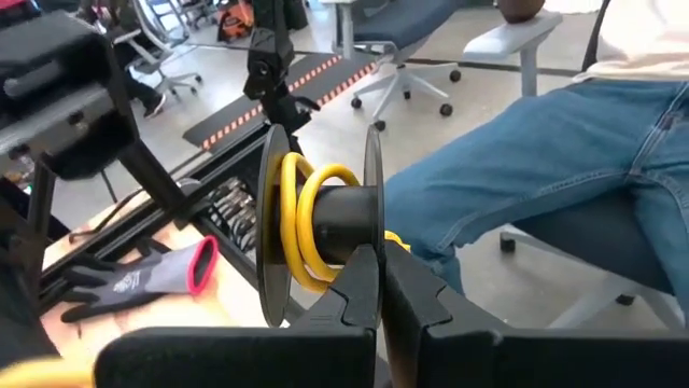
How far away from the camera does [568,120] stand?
583 mm

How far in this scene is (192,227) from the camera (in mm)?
523

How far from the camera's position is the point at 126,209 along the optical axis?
609mm

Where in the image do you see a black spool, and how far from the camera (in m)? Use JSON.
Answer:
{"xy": [322, 220], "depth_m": 0.120}

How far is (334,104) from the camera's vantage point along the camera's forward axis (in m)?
2.37

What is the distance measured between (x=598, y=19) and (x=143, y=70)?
3.47 metres

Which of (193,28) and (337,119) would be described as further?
(193,28)

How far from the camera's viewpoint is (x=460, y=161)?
0.58 meters

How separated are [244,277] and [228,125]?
2.35m

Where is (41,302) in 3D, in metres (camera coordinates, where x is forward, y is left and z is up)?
(0.471, 0.418, -0.143)

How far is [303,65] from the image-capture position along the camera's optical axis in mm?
3039

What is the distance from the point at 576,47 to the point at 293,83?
192.2 cm

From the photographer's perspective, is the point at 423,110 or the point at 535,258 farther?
the point at 423,110

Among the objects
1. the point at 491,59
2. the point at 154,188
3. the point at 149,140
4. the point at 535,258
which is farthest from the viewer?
the point at 149,140

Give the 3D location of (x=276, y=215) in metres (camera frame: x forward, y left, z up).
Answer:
(0.124, 0.025, -0.006)

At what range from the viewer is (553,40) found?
6.999ft

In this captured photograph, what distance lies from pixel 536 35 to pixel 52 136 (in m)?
0.80

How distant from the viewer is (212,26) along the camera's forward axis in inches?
196.78
